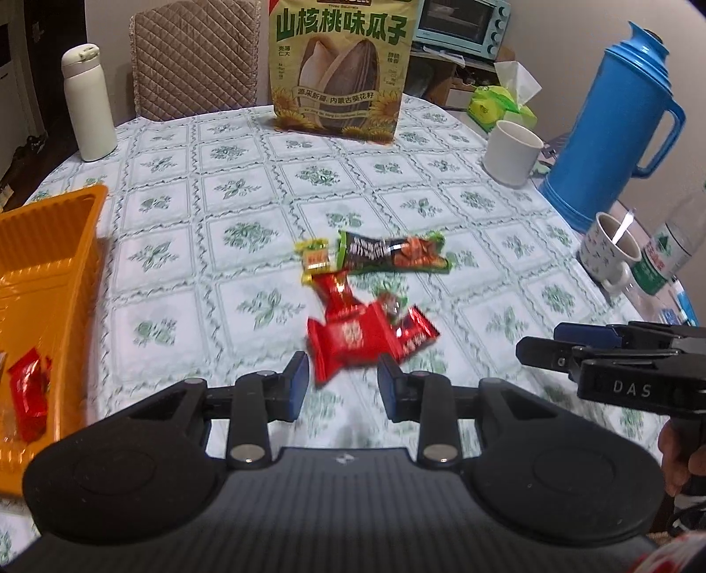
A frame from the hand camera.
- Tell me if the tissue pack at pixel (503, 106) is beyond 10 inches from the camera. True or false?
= True
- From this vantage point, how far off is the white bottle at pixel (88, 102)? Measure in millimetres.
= 309
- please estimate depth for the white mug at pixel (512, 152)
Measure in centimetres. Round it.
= 42
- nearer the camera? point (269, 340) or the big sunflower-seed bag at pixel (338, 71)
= point (269, 340)
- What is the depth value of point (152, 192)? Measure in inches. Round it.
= 13
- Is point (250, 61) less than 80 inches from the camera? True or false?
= True
